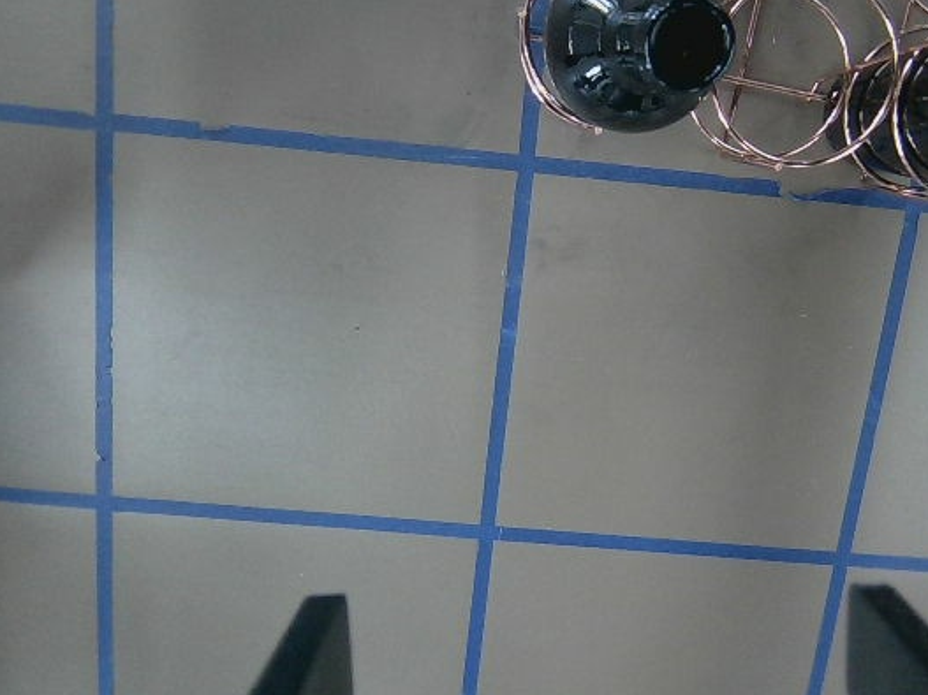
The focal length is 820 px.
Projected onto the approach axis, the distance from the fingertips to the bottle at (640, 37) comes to 8.8 centimetres.
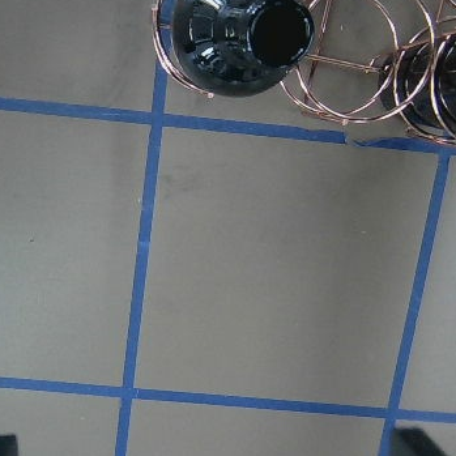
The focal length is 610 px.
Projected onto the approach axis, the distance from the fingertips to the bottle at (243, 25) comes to 8.7 centimetres.
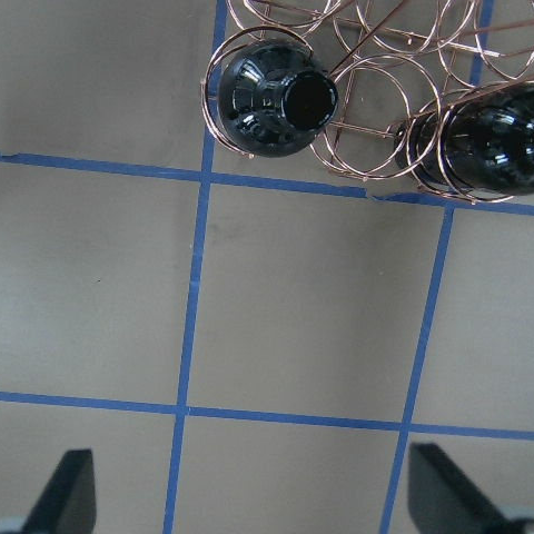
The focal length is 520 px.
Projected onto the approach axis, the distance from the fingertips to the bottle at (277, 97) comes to 8.9 centimetres.
